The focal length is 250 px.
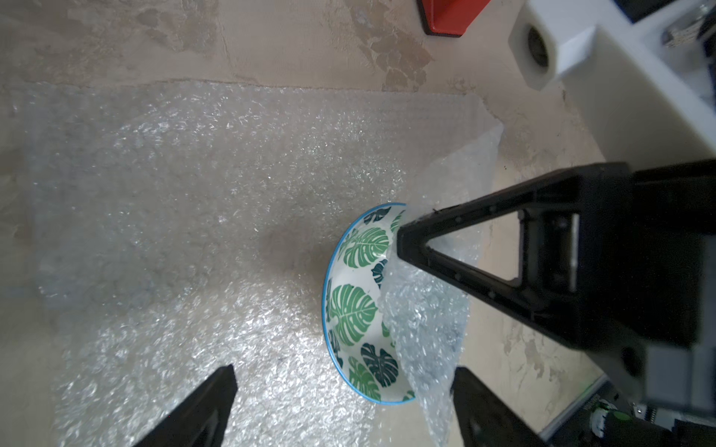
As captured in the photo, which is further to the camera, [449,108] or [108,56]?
[449,108]

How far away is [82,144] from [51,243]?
5.6 centimetres

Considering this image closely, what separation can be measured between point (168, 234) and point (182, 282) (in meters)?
0.031

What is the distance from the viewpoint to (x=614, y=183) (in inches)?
3.47

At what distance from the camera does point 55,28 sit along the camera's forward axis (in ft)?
0.489

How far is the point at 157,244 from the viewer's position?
161 mm

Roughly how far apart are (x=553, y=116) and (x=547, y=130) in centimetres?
2.9

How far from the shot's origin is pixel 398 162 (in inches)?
9.56

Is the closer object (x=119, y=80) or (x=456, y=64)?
(x=119, y=80)

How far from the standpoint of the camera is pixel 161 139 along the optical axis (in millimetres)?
166

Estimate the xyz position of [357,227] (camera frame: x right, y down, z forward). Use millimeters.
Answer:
(7, 7, 171)

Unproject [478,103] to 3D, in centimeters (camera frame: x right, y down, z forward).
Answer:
(15.7, -12.7, 29.9)

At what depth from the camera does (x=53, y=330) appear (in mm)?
139

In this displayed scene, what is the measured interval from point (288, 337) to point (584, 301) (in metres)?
0.172

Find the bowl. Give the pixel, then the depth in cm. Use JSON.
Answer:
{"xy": [354, 309], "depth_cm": 20.0}

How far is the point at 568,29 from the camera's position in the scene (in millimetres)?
94

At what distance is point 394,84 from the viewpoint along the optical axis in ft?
0.818
